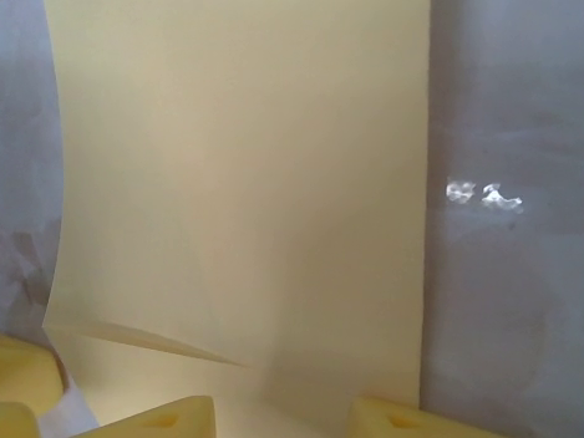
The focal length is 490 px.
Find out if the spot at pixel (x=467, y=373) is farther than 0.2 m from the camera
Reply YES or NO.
NO

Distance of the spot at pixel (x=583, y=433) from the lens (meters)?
Roughly 0.074 m

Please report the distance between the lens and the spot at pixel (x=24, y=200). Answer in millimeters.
Roughly 134 mm

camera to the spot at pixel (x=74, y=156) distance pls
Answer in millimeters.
Roughly 122 mm

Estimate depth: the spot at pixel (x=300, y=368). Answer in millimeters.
Roughly 96 mm

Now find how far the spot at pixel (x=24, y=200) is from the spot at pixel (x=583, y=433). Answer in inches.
Roughly 5.4 in

